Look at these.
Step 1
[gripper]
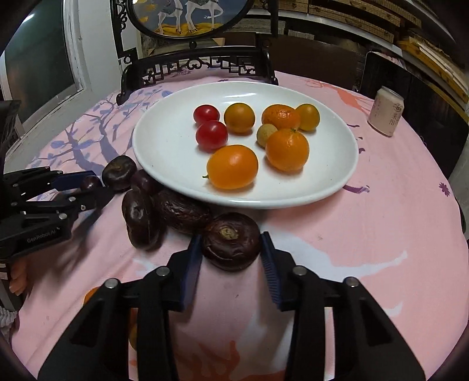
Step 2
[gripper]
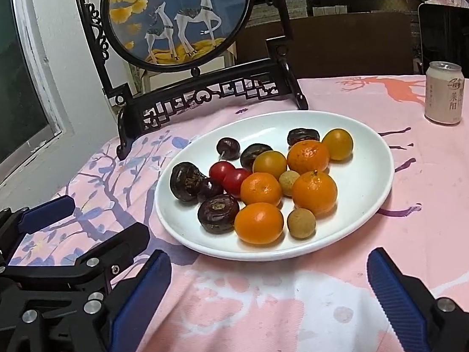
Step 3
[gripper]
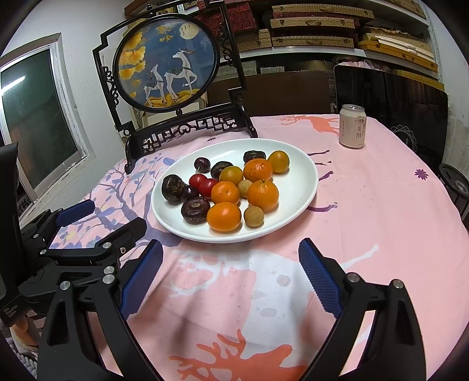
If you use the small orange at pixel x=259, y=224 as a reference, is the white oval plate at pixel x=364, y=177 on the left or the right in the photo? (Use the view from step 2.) right
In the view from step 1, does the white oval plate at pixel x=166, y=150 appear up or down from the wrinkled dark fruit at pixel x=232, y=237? up
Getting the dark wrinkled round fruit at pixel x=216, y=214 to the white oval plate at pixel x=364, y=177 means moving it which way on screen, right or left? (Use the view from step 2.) right
